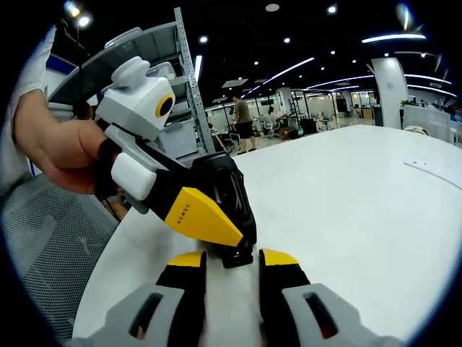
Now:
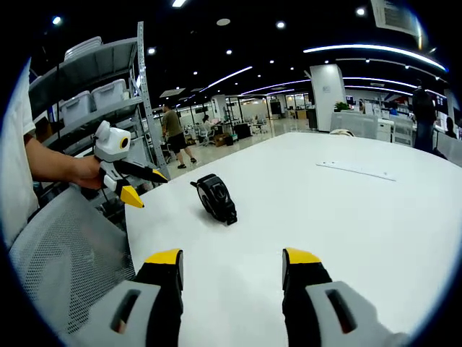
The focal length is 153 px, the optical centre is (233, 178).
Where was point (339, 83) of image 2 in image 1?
[402, 80]
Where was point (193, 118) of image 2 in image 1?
[258, 110]
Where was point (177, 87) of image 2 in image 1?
[240, 78]
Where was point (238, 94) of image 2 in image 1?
[303, 88]
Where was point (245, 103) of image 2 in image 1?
[311, 98]
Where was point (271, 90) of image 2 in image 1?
[335, 86]
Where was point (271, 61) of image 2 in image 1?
[332, 52]
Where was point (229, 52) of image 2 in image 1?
[287, 40]
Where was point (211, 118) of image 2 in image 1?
[276, 111]
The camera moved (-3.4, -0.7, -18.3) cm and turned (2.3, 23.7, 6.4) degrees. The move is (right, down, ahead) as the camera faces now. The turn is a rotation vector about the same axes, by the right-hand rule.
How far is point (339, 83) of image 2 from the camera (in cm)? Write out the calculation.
Match in image 1: (402, 80)
Lens distortion: too large to triangulate
Depth by eye ≈ 331.8 cm
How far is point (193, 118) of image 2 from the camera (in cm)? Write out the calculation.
Match in image 1: (258, 110)
Lens distortion: too large to triangulate
Depth by eye ≈ 545.0 cm
